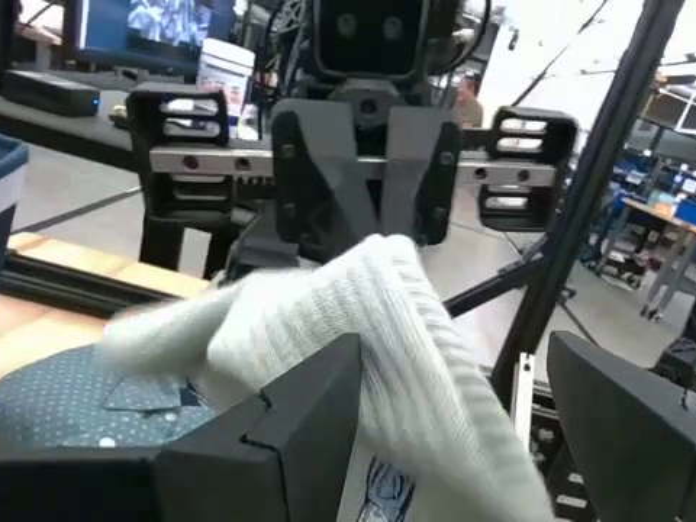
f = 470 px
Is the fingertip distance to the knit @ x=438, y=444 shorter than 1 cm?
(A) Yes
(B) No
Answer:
B
